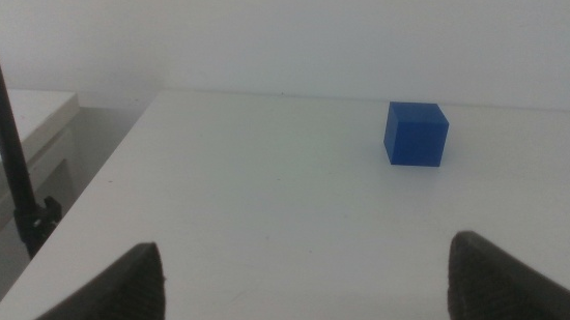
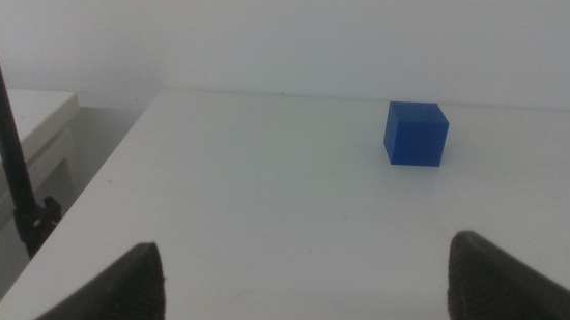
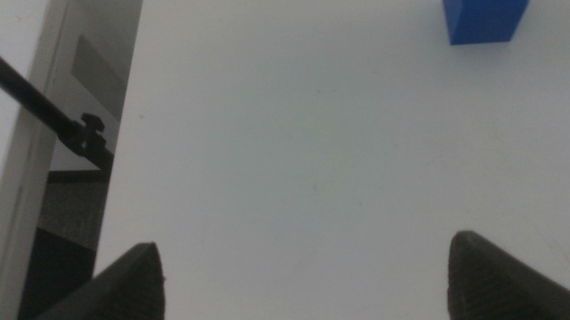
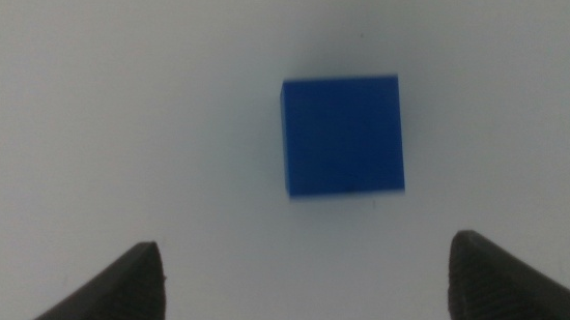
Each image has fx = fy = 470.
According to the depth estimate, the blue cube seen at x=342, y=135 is two hundred one millimetres from the camera.
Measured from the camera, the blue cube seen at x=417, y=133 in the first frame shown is four hundred sixty-two millimetres away.
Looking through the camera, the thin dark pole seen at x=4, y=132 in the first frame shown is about four hundred forty-five millimetres away.
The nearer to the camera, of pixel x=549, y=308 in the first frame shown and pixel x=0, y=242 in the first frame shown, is pixel x=549, y=308 in the first frame shown.
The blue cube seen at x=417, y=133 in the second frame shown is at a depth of four hundred sixty-three millimetres.
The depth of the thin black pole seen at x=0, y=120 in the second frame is four hundred thirty-eight millimetres.
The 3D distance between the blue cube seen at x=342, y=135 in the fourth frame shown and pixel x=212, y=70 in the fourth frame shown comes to eighty-eight millimetres.
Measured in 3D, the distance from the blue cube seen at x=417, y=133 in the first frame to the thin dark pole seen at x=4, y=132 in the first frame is three hundred ninety-one millimetres.
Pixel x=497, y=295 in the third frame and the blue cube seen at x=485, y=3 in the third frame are three hundred nineteen millimetres apart.
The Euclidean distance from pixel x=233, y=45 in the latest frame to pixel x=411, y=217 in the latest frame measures one hundred thirty-four millimetres.
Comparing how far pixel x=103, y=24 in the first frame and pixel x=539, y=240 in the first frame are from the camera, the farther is pixel x=103, y=24 in the first frame.
